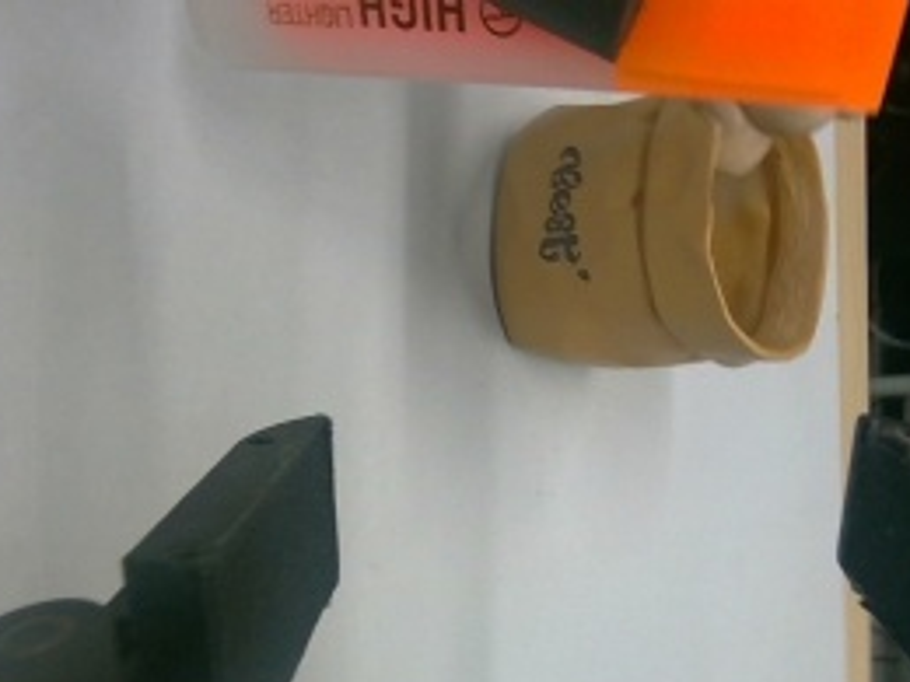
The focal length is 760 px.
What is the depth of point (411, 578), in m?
0.209
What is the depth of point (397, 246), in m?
0.208
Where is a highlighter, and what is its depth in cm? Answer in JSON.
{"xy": [568, 36], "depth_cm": 11.0}
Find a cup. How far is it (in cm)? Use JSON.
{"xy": [663, 239], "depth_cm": 18.5}
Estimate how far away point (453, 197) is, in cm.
22.2
